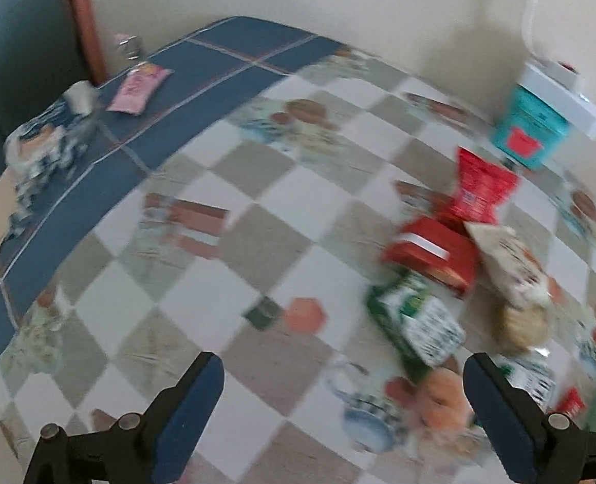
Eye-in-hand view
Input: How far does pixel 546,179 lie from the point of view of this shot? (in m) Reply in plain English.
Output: The camera sees pixel 546,179 at a depth of 0.317 metres.
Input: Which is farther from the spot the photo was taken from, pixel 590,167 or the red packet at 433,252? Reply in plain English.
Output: Between pixel 590,167 and the red packet at 433,252, the object deeper in the scene is pixel 590,167.
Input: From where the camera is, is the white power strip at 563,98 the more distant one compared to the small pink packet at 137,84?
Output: no
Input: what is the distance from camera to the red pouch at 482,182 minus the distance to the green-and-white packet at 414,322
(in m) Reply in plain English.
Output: The depth gap between the green-and-white packet at 414,322 and the farther red pouch at 482,182 is 0.034 metres.
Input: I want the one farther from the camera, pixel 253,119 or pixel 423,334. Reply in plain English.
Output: Comparing pixel 423,334 and pixel 253,119, the more distant object is pixel 253,119.
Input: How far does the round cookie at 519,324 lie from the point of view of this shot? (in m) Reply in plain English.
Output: From the viewpoint of this photo, the round cookie at 519,324 is 0.202 metres away.
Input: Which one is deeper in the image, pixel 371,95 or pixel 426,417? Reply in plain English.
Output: Of pixel 426,417 and pixel 371,95, the one sitting further away is pixel 371,95.
